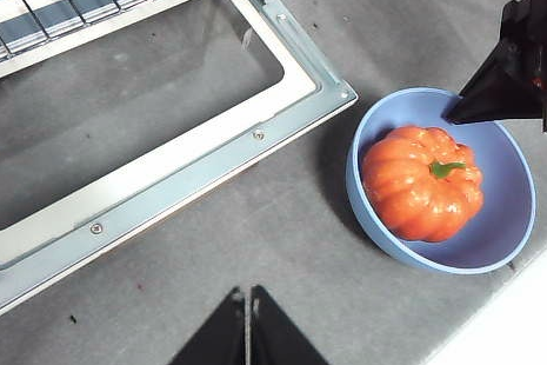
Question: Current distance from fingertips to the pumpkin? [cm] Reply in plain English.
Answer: I estimate 25.6 cm.

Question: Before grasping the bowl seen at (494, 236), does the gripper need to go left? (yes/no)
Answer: No.

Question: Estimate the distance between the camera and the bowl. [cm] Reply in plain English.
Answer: 37.8 cm.

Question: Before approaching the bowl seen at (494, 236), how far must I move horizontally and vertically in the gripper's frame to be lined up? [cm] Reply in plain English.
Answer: Move the gripper 17.3 cm to the right and 10.1 cm down.

